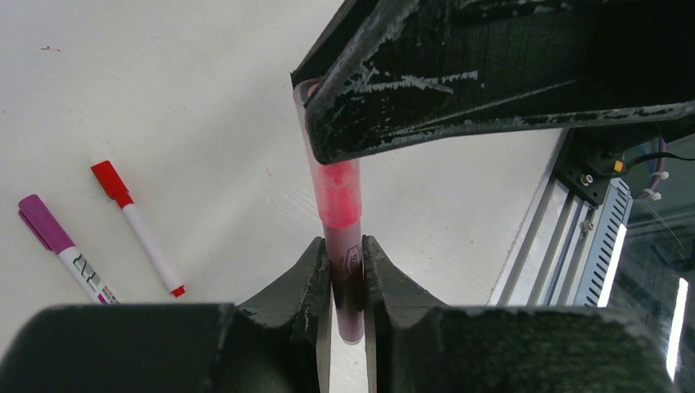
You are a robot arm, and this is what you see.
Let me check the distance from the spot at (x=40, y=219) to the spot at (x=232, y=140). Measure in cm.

About 13.4 cm

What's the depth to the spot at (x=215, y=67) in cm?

About 30.2 cm

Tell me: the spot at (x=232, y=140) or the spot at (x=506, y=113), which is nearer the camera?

The spot at (x=506, y=113)

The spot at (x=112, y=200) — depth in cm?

About 24.6 cm

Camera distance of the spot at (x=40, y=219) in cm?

About 22.2 cm

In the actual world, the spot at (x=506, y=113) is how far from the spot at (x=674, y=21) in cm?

About 3.3 cm

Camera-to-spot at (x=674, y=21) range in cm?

About 6.5 cm

